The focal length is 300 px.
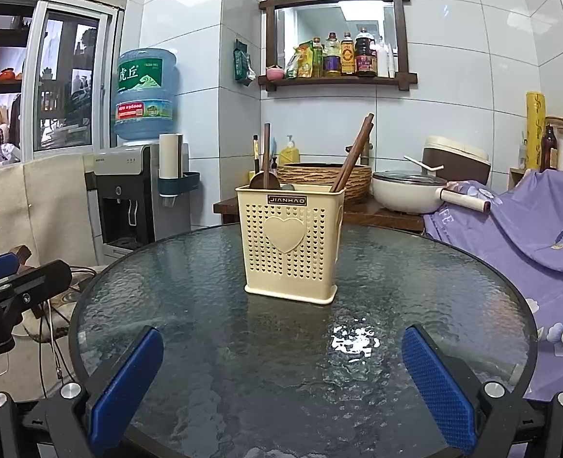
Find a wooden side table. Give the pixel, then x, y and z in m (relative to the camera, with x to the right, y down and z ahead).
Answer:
(378, 212), at (0.334, -0.057, 0.999)

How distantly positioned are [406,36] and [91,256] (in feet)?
5.789

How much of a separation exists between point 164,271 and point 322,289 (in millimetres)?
300

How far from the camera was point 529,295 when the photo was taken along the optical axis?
559 mm

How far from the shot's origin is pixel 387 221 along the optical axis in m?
0.954

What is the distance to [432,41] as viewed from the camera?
109.7 centimetres

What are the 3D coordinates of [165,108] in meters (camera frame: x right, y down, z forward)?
(-0.469, -0.493, 1.083)

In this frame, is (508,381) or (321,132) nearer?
(508,381)

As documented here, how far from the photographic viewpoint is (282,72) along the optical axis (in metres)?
1.314

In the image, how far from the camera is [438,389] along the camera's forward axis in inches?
3.00

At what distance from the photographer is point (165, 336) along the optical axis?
1.076ft

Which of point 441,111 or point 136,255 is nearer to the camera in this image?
point 136,255

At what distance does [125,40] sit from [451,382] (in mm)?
1651

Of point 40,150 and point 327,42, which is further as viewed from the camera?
point 327,42

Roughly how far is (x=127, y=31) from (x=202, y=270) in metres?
1.362

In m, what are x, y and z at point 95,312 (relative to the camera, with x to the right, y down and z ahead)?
(-0.274, 0.120, 0.365)

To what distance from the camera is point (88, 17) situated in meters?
0.896

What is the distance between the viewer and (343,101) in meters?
1.337
